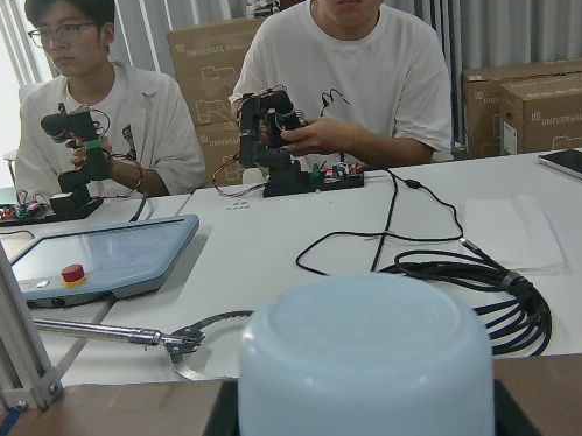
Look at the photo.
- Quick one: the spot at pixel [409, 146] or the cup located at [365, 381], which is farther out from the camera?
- the spot at pixel [409, 146]
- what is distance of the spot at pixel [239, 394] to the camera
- 12.7 centimetres
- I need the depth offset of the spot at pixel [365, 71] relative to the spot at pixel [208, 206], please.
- 24.3 centimetres
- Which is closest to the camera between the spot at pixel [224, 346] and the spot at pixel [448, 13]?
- the spot at pixel [224, 346]
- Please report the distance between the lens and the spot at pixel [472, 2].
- 301.4 centimetres
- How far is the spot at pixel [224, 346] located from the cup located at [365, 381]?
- 55.5 centimetres
